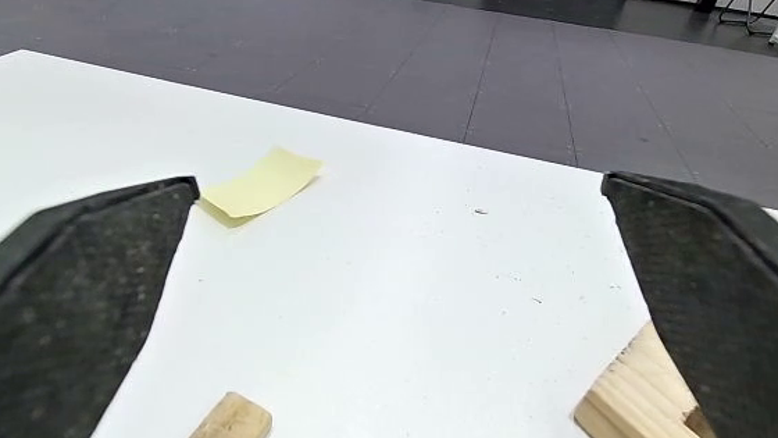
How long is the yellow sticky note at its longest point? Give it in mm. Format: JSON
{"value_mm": 84}
